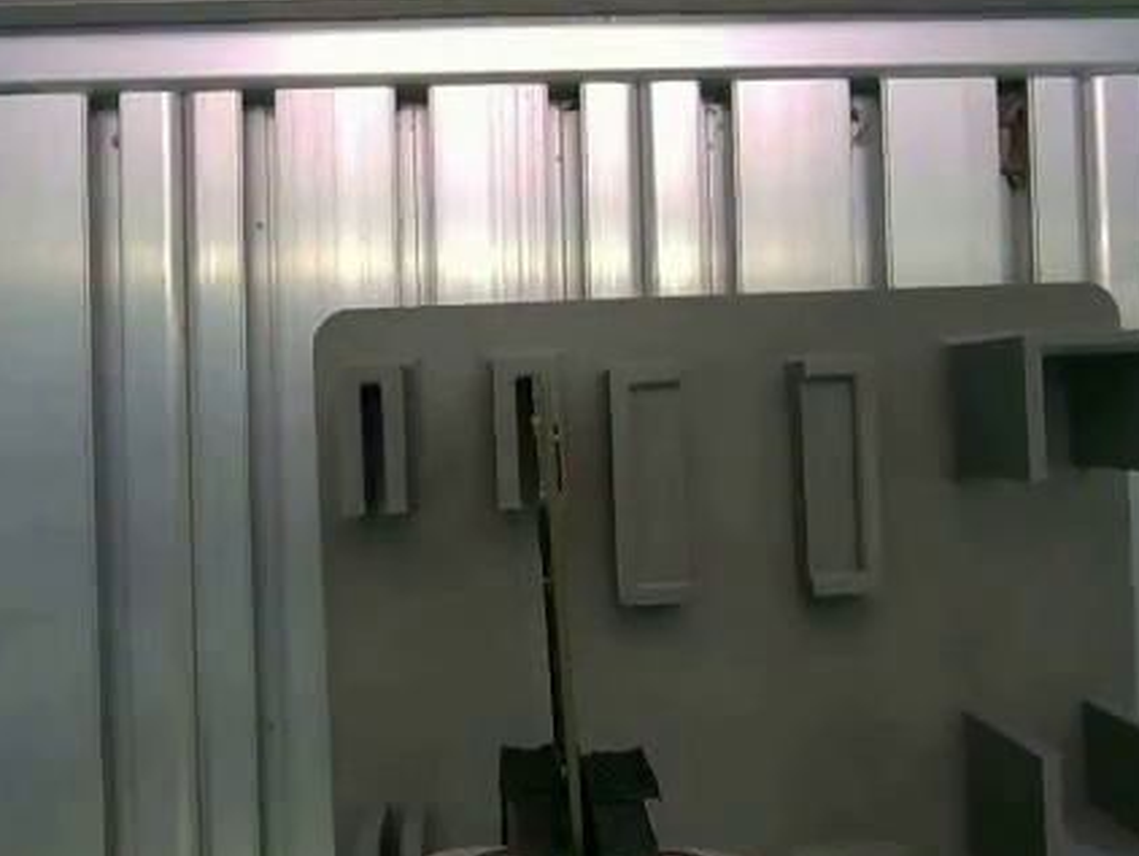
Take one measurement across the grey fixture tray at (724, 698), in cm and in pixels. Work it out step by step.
Actual size ≈ 20.5 cm
Edges: (327, 620), (1128, 591)
Apparent size = √((1128 - 327)² + (620 - 591)²) = 802 px
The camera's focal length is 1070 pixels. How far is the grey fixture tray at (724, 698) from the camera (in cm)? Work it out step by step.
Depth = focal length · actual size / apparent size = 1070 · 20.5 / 802 = 27.4 cm
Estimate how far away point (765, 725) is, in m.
0.268
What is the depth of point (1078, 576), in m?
0.271
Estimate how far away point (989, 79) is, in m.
0.281
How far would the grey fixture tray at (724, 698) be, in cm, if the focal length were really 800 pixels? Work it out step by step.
Depth = focal length · actual size / apparent size = 800 · 20.5 / 802 = 20.4 cm
